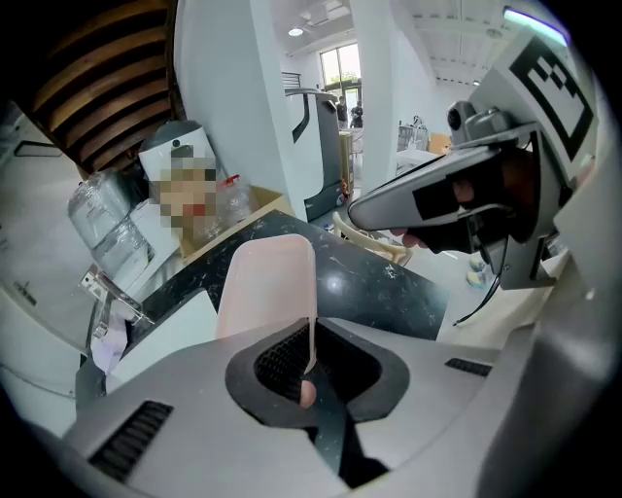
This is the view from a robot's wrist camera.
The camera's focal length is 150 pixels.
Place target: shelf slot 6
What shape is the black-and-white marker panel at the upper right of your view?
It is roughly square, with a thick black border.

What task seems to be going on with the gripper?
The gripper seems to be holding or handling a flat pink item at a dark countertop.

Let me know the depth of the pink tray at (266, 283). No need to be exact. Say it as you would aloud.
fourteen centimetres

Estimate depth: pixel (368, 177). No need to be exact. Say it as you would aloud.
one hundred twenty-three centimetres

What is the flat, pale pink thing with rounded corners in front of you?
A pink tray or board

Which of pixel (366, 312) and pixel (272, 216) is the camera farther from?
pixel (272, 216)

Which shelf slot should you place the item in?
Shelf slot 6

